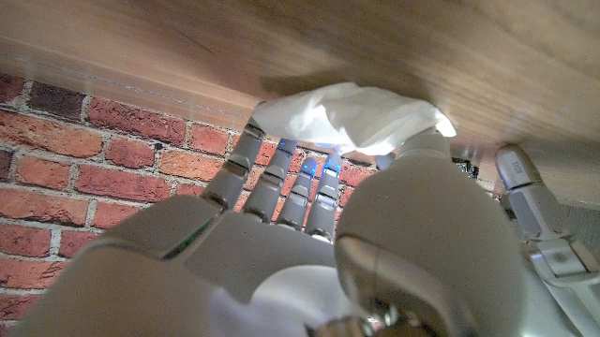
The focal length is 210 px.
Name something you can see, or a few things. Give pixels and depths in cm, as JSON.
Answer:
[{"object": "crumpled tissue", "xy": [349, 118], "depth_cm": 9.7}]

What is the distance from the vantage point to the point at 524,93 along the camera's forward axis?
0.078 m

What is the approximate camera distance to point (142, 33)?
0.321 ft

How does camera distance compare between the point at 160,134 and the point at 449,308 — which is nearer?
the point at 449,308

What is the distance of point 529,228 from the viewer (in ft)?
0.386

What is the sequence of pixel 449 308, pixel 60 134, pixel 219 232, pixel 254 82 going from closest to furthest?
1. pixel 449 308
2. pixel 219 232
3. pixel 254 82
4. pixel 60 134

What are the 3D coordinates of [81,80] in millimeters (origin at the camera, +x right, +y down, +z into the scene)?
(-301, -119, 281)

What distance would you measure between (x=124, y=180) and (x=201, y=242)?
1.847 feet

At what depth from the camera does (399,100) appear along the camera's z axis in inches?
3.71

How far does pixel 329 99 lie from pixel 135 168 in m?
0.552

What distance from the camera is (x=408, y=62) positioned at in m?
0.075

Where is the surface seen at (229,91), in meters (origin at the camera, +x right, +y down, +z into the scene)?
(-0.060, -0.063, 0.167)

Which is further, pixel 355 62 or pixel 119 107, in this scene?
pixel 119 107

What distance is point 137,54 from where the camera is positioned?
13.0 centimetres

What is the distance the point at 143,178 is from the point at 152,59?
1.494ft

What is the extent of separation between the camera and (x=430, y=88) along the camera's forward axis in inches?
3.55

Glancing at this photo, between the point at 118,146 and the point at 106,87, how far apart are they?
0.231 metres

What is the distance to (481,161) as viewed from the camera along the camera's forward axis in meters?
0.236
